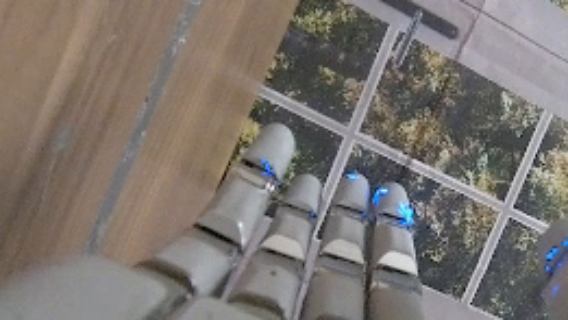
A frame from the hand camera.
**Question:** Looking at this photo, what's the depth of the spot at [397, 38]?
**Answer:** 52.3 cm

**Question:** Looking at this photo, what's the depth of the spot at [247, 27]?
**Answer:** 39.2 cm

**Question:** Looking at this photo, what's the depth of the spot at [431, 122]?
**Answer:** 52.3 cm

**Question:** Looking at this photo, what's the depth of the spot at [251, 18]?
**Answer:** 39.1 cm

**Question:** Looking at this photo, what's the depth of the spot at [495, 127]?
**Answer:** 51.5 cm

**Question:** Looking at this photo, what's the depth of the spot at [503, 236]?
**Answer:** 52.1 cm

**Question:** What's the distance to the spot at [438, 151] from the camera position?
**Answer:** 52.4 cm

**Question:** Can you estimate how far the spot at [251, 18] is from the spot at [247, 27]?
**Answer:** 0.7 cm

